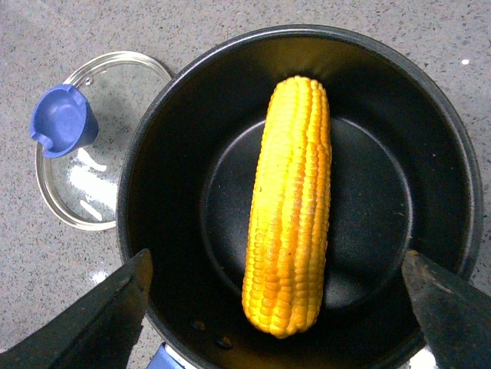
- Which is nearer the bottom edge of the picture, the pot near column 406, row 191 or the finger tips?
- the finger tips
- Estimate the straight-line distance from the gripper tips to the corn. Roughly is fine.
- ~8 cm
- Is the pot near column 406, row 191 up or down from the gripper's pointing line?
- down
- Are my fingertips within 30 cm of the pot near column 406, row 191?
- yes
